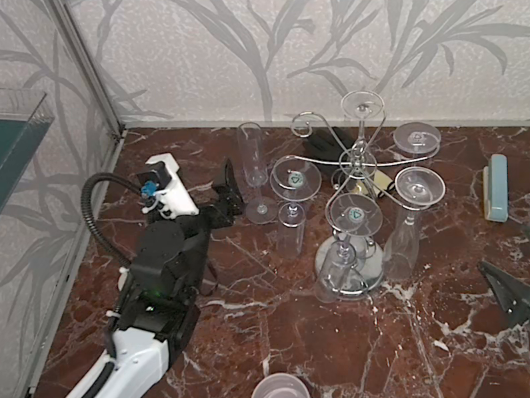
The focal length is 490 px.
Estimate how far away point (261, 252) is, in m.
1.01
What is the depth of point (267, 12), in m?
1.04
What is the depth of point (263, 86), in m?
1.20
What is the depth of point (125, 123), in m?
1.27
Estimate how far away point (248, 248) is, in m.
1.02
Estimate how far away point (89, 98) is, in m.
1.16
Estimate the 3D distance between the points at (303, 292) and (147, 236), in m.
0.44
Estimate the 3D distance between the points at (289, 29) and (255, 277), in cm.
53.5
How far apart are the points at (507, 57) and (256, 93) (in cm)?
60.1
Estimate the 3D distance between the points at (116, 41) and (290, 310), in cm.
69.6
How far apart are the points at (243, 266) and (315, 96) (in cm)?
45.7
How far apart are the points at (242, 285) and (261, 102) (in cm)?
47.6
